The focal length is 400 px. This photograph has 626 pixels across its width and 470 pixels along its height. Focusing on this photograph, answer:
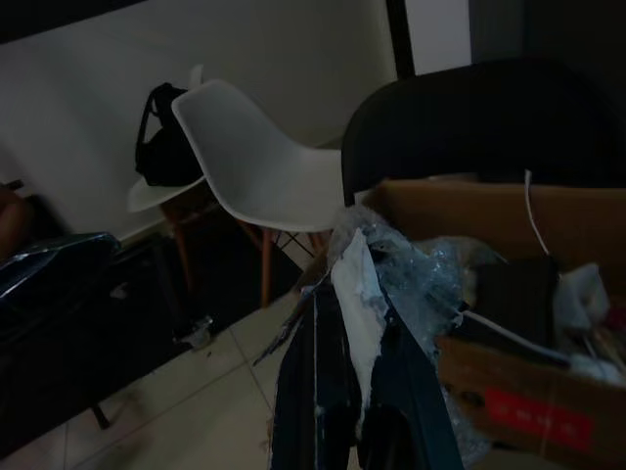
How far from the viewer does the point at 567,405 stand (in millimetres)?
360

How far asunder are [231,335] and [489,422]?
0.953 m

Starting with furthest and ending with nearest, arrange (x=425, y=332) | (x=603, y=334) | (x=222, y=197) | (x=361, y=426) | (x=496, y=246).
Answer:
1. (x=222, y=197)
2. (x=496, y=246)
3. (x=603, y=334)
4. (x=425, y=332)
5. (x=361, y=426)

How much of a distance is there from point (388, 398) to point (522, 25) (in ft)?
2.525

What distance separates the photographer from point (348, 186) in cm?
71.2

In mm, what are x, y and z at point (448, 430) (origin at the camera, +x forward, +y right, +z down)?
(65, 22, 33)

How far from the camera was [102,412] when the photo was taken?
3.665ft

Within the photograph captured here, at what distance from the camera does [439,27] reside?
0.682 m

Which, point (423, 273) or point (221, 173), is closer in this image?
point (423, 273)

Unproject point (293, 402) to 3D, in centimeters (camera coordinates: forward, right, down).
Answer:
(6.8, -0.3, 3.0)

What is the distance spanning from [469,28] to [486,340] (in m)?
0.500

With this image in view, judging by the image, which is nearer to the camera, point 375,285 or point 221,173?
point 375,285

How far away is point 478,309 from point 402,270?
0.340m

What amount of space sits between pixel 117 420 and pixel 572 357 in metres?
1.175

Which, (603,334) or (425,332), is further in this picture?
(603,334)

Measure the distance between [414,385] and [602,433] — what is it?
0.406 m

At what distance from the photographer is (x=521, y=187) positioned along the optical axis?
549 mm

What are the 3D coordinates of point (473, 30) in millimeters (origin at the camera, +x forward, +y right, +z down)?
(630, 256, -315)

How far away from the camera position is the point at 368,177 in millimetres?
697

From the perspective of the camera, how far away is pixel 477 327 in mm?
390

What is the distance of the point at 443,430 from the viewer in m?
0.065

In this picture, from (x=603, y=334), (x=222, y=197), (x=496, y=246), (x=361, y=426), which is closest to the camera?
(x=361, y=426)

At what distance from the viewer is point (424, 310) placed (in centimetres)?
11.1
